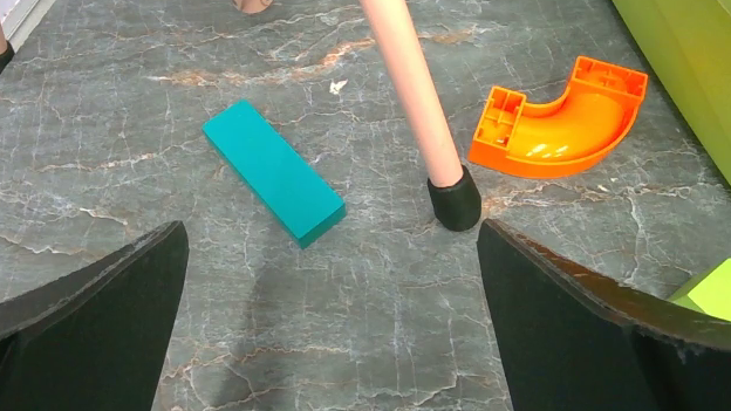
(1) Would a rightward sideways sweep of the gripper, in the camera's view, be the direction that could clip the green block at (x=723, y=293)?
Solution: yes
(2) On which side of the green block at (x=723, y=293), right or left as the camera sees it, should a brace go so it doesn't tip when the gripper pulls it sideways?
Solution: left
